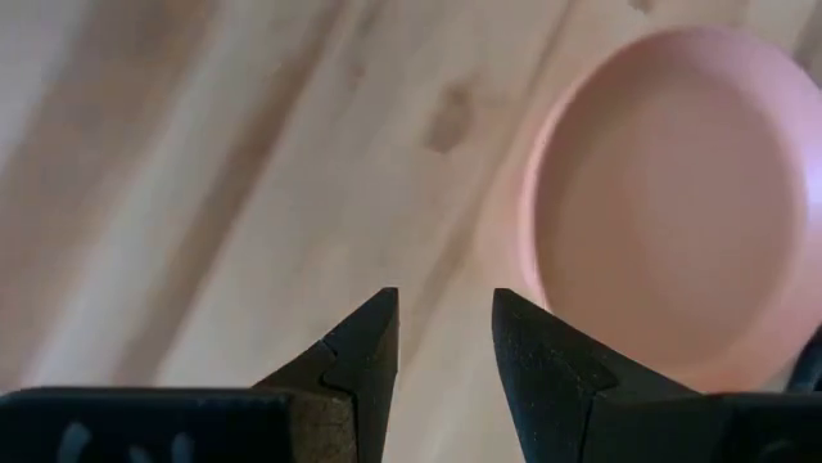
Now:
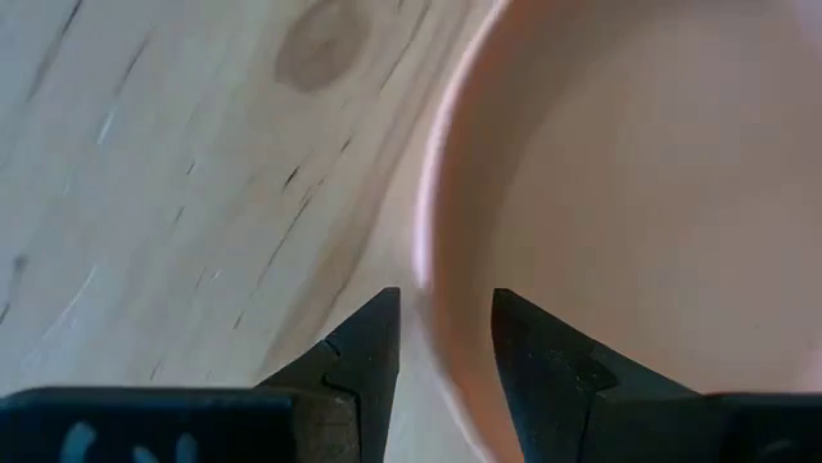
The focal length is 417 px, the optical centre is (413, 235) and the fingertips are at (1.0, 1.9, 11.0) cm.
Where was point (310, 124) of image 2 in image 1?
[440, 172]
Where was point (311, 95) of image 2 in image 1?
[441, 156]
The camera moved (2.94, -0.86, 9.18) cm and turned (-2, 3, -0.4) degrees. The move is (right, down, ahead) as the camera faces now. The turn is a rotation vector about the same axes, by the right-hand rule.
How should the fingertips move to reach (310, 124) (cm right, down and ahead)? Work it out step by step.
Match in image 1: (440, 172)
Lens distortion: small
With the camera's turn undone = (440, 172) rotated by (2, -3, 0.4) degrees = (419, 157)
Shift in x = 419 - 310 = 109 px
Pixels from centre = 419 - 413 = 6 px
Depth = (focal length * move right - pixels from centre * move ahead) / shift = (417 * 2.94 - 6 * 9.18) / 109 = (1225.98 - 55.08) / 109 = 1170.9 / 109 = 10.7 cm
Right of the camera = (x - centre x) * depth / focal length = (310 - 413) * 10.7 / 417 = -2.6 cm
Down from the camera = (y - centre y) * depth / focal length = (124 - 235) * 10.7 / 417 = -2.8 cm
Offset = (right, down, depth) - fingertips = (-2.6, -2.8, 10.7) - (1.0, 1.9, 11.0) = (-3.6, -4.7, -0.3) cm
Between the fingers? no
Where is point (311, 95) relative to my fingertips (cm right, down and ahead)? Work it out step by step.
Match in image 1: (441, 156)
Lens distortion: small
With the camera's turn undone = (441, 156) rotated by (2, -3, 0.4) degrees = (420, 141)
Shift in x = 420 - 311 = 109 px
Pixels from centre = 420 - 413 = 7 px
Depth = (focal length * move right - pixels from centre * move ahead) / shift = (417 * 2.94 - 7 * 9.18) / 109 = (1225.98 - 64.26) / 109 = 1161.72 / 109 = 10.7 cm
Right of the camera = (x - centre x) * depth / focal length = (311 - 413) * 10.7 / 417 = -2.6 cm
Down from the camera = (y - centre y) * depth / focal length = (95 - 235) * 10.7 / 417 = -3.6 cm
Offset = (right, down, depth) - fingertips = (-2.6, -3.6, 10.7) - (1.0, 1.9, 11.0) = (-3.6, -5.5, -0.3) cm
Between the fingers? no
